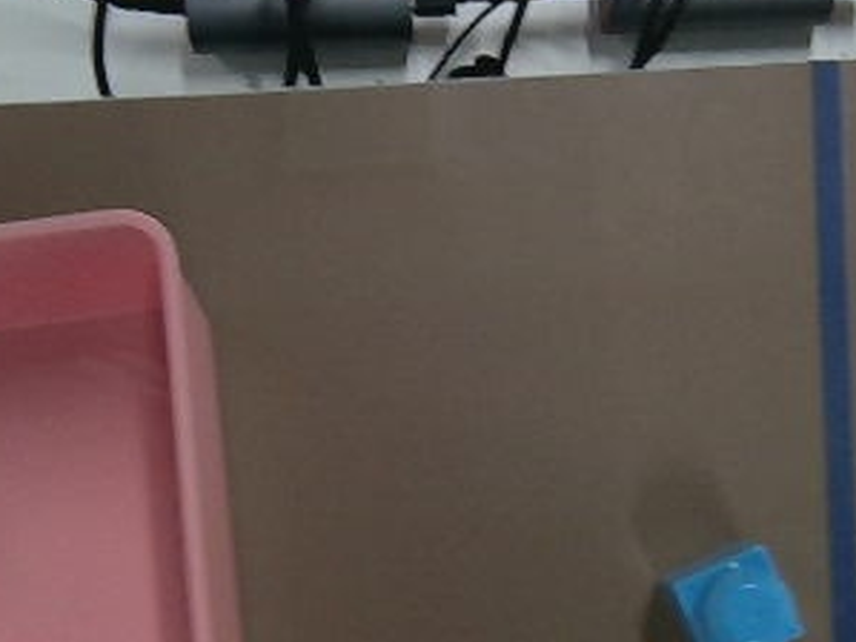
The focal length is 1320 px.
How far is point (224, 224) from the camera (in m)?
0.464
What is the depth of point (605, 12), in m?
0.557
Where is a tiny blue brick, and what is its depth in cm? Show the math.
Position in the image: (734, 600)
Endpoints: (689, 629), (785, 584)
Span in pixels = sqrt((785 - 689)^2 + (629 - 584)^2) = 106 px
True span ≈ 3.2 cm
Distance from the camera = focal length * true span / span in pixels = 1320 * 3.2 / 106 = 39.8 cm
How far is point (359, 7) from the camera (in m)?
0.545
